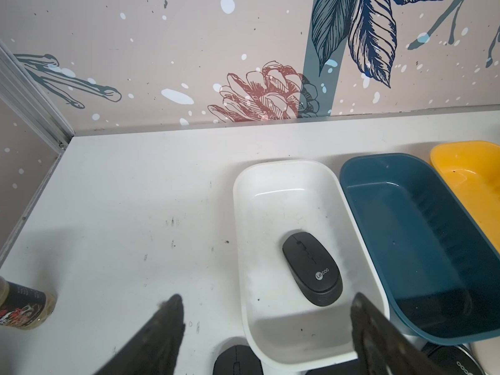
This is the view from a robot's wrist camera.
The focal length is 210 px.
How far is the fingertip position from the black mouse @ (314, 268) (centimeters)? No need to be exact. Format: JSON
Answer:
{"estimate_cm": 21}
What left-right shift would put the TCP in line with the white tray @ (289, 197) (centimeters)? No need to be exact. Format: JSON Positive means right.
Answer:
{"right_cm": 4}
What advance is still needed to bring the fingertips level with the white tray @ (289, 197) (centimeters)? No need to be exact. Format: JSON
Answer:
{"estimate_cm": 27}
